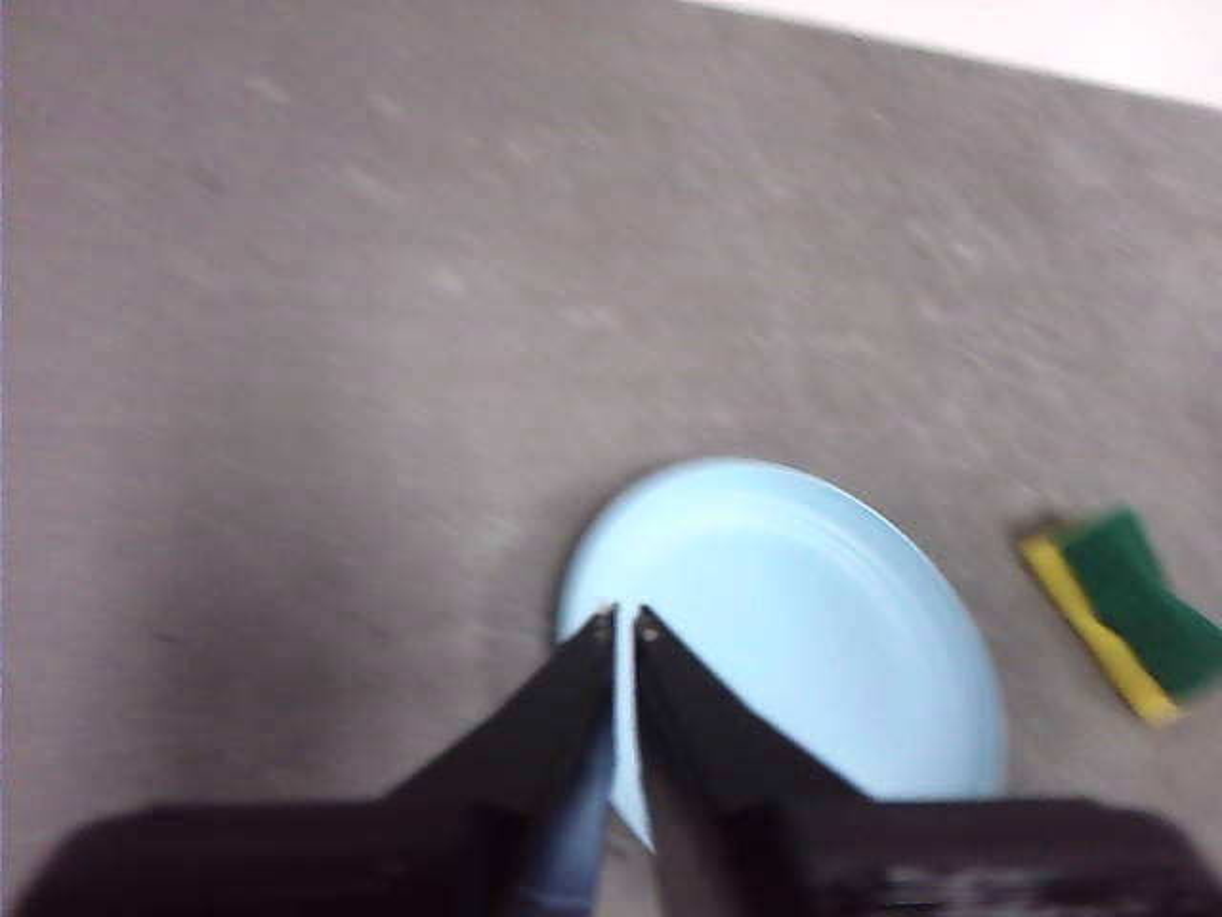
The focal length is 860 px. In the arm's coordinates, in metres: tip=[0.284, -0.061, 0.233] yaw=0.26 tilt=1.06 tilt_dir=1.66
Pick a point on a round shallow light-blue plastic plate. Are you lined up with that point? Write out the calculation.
Round shallow light-blue plastic plate: pixel (837, 631)
Spot straight below the gripper: below the image
Error right in the image ≈ 0.169 m
Error up in the image ≈ 0.139 m
Image right, in the arm's axes = (cos(yaw), sin(yaw)) = (cos(0.26), sin(0.26)) = (0.966, 0.257)
Image up, in the arm's axes = (-sin(yaw), cos(yaw)) = (-0.257, 0.966)
Move = error right × image right + error up × image up = 0.169 × (0.966, 0.257) + 0.139 × (-0.257, 0.966) = (0.128, 0.178) m
New position = tip + move = (0.284, -0.061) + (0.128, 0.178) = (0.412, 0.117) m
Distance to move = √(0.128² + 0.178²) = 0.219 m
Lined up (within 0.02 m)? 0.219 ≥ 0.02, so no
